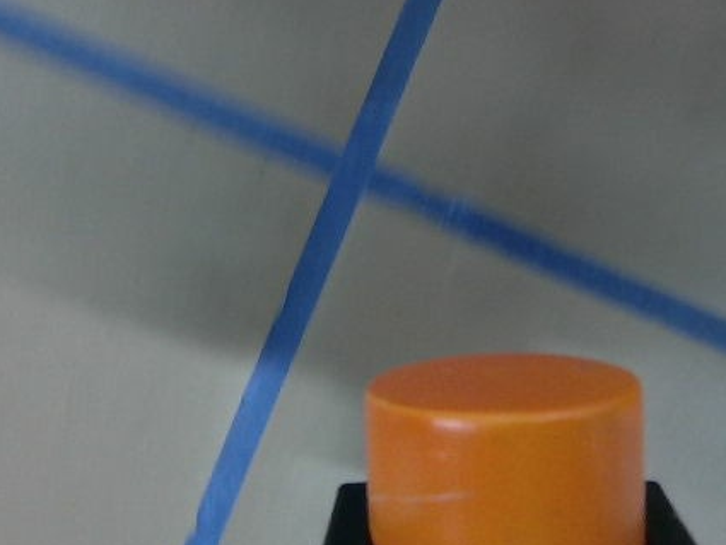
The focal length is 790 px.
### I want to know how far the spot at x=585, y=159 is from the camera. Measure in metres. Leave out the unit.
0.237

### How long would a straight line from the spot at x=277, y=349 to the spot at x=656, y=40 be, in metres? Leave out the unit.
0.150

### How far away from the viewer does the spot at x=193, y=398 sit, in metres? Leave out the unit.
0.254

### depth of the spot at x=43, y=246
Measure in metres. Leave out the unit.
0.251

### From the camera, how far is the spot at x=656, y=40, in metres? Leave out the unit.
0.230

### Guess how far the spot at x=178, y=369 is from the lens. Measure in metres. Leave out the unit.
0.254

### What's the camera's distance to the spot at x=277, y=349, in metres? Leave out the unit.
0.251

